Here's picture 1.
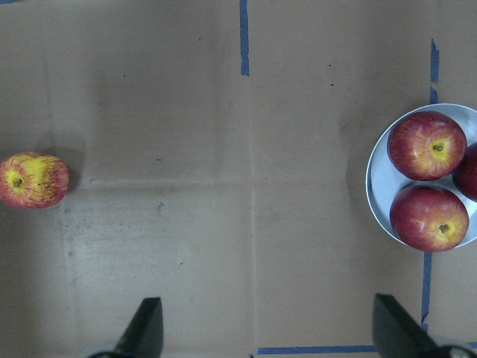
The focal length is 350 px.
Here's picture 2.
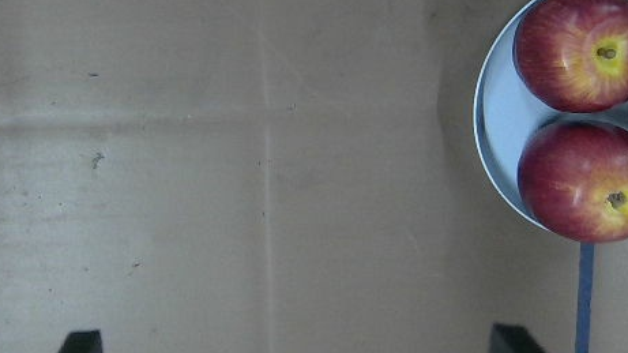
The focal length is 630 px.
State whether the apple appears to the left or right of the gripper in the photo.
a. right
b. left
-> a
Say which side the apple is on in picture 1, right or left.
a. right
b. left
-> b
